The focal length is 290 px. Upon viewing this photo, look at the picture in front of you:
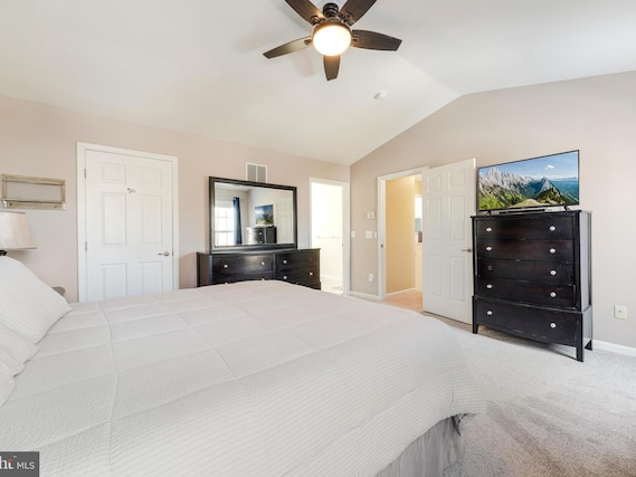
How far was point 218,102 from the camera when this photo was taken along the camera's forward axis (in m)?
3.21

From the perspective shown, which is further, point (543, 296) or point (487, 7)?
point (543, 296)

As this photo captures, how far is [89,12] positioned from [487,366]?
407 centimetres

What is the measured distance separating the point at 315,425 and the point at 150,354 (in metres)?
0.63

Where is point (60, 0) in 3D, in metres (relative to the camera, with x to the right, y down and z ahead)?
(-1.74, -1.61, 2.00)

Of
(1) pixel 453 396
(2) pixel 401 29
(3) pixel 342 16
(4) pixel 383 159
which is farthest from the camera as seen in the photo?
(4) pixel 383 159

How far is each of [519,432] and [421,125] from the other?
12.4ft

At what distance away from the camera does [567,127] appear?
2.96 metres

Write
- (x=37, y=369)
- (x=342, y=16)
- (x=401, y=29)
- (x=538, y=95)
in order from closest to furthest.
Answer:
1. (x=37, y=369)
2. (x=342, y=16)
3. (x=401, y=29)
4. (x=538, y=95)

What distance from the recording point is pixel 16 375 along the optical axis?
878 mm

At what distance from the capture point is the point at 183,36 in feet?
7.80

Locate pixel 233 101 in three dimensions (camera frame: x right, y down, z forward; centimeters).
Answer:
(-93, -150, 324)

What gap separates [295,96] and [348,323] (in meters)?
2.82

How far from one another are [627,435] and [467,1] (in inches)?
113

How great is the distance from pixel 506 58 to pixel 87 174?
4236 millimetres

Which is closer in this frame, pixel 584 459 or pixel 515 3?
pixel 584 459

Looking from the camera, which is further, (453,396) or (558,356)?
(558,356)

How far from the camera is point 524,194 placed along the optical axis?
309cm

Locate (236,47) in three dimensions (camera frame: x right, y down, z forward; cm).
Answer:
(-71, -166, 257)

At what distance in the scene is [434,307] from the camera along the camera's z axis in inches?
158

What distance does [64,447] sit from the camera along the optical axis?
1.96 feet

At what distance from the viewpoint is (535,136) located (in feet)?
10.4

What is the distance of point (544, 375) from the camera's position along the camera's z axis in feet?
7.56
